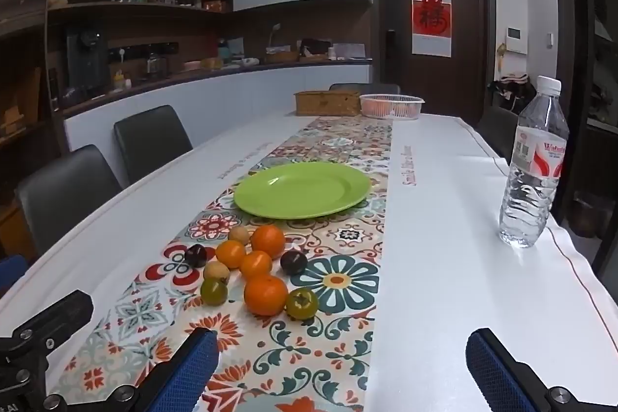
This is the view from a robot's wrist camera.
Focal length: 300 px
Is the large orange at (265, 292) over 5.1 centimetres wide?
no
How does the plate at (314, 188) compare with the large orange at (265, 292) in distance from the camera? Answer farther or closer.
farther
The large orange at (265, 292) stays where it is. Does the plate at (314, 188) need to move up or down in the image to get there?
down
